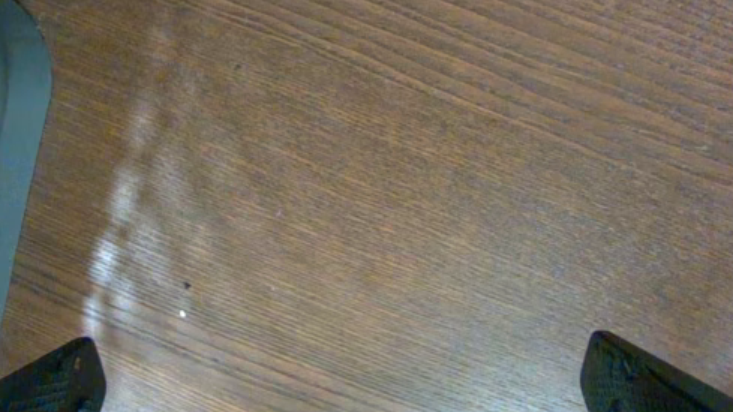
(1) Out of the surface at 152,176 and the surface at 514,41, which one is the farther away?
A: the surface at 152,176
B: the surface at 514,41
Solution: A
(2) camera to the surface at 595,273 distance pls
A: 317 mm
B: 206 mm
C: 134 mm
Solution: B
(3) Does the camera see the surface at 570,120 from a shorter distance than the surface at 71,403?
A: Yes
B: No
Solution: B
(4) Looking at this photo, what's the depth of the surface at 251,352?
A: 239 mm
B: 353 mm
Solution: A
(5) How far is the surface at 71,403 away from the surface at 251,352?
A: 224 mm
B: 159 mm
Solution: B
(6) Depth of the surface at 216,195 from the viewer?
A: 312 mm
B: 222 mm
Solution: B
